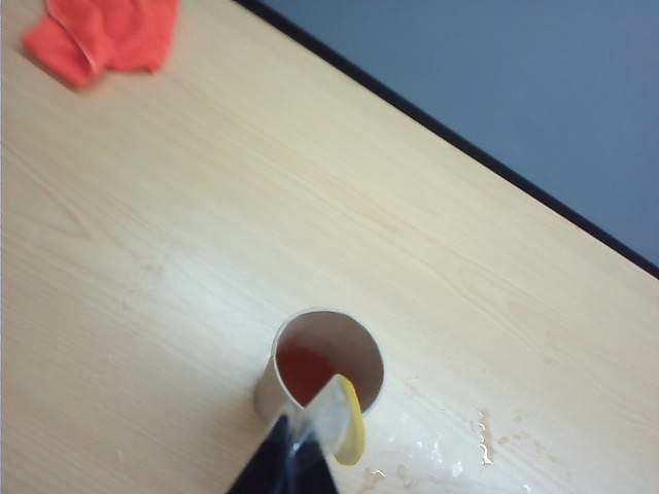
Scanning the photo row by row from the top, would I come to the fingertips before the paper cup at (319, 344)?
No.
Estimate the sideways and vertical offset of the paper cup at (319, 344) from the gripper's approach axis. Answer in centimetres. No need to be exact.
Left by 1 centimetre / down by 15 centimetres.
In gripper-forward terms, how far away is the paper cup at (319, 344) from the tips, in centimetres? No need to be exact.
Approx. 20 centimetres.
